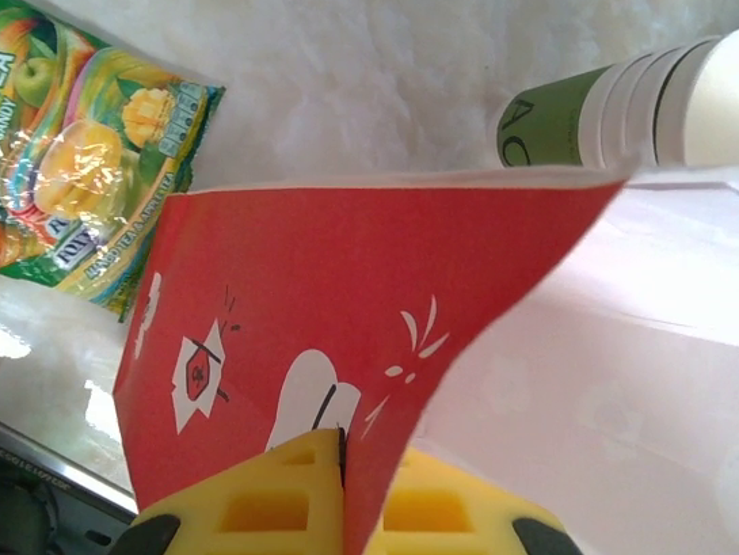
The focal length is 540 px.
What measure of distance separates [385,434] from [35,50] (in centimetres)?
25.4

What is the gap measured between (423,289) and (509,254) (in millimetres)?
17

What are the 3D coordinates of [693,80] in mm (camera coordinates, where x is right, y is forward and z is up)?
(147, 245, 89)

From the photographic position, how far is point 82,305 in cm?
28.7

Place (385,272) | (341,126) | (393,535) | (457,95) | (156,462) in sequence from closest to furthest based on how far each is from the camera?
(393,535) → (385,272) → (156,462) → (341,126) → (457,95)

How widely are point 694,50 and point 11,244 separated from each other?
33.8 centimetres

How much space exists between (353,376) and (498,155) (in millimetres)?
327

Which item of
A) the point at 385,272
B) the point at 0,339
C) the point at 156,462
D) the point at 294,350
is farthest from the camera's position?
the point at 0,339

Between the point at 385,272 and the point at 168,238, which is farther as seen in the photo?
the point at 168,238

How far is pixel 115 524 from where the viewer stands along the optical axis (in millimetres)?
317

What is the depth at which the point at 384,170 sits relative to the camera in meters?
0.355

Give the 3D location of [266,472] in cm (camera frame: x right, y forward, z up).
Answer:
(-1.5, 7.5, -2.7)

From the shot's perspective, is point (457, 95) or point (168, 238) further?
point (457, 95)

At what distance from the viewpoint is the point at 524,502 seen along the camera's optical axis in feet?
0.228

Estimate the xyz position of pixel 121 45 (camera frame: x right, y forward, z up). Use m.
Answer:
(-0.132, 0.272, 0.123)

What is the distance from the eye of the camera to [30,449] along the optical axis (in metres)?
0.290

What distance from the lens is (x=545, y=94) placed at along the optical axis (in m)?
0.338

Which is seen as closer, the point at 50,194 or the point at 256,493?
the point at 256,493

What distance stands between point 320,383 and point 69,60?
8.96 inches

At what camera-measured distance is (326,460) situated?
7.9cm

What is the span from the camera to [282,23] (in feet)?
1.009

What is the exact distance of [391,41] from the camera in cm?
34.0

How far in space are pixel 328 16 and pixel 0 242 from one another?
0.221 metres
